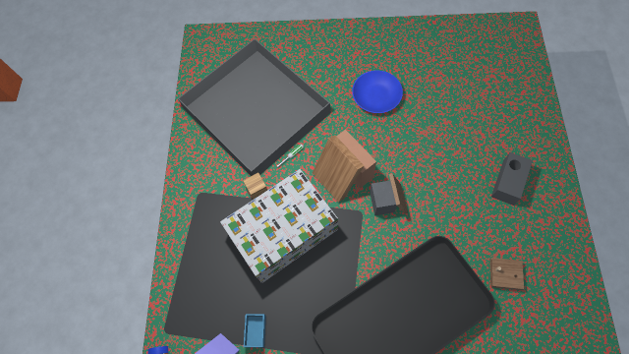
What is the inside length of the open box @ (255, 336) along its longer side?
7 cm
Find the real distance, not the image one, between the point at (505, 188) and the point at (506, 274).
21 cm
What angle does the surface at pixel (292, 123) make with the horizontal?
0 degrees
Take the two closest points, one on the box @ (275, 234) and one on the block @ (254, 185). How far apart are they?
3 cm
